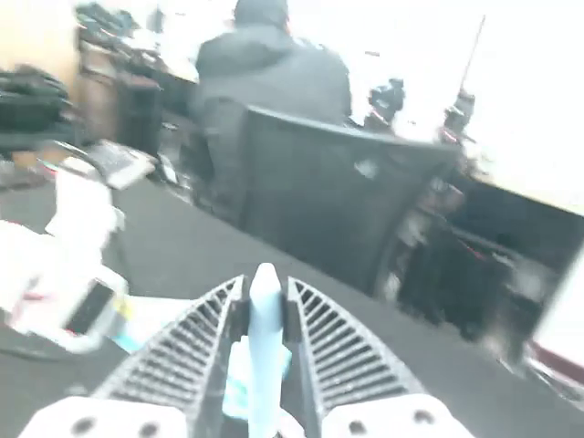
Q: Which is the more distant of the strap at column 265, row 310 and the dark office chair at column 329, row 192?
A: The dark office chair.
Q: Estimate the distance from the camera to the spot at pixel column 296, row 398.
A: Roughly 1.3 ft.
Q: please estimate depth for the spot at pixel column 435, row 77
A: Roughly 6.2 ft.
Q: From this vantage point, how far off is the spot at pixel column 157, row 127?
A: Roughly 8.7 ft.
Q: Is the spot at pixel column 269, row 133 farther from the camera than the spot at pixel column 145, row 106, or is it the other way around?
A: The spot at pixel column 145, row 106.
